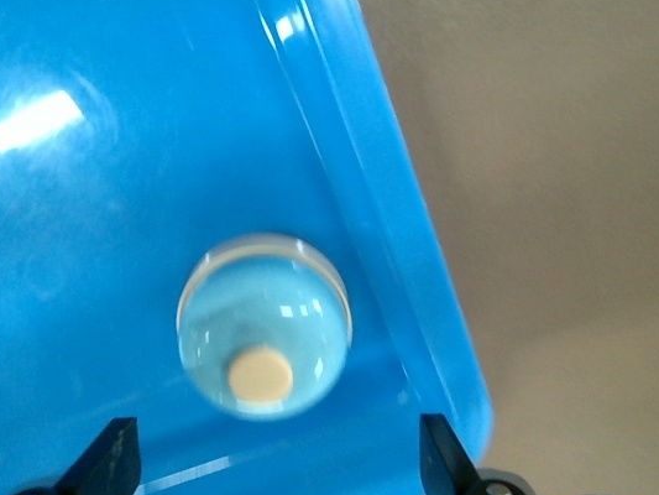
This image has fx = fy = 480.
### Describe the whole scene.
A glossy pale blue object with a beige spot and a light rim sits on a bright blue tray near its corner. The tray rests on a plain brownish surface, and two black gripper fingers show at the bottom of the photo. Bright light reflects off the tray, and the picture is a little blurry.

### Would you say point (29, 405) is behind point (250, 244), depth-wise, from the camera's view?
yes

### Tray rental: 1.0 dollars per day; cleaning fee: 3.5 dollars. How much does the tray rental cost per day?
1.0 dollars

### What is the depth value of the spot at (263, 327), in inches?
5.8 inches

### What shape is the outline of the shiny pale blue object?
Round

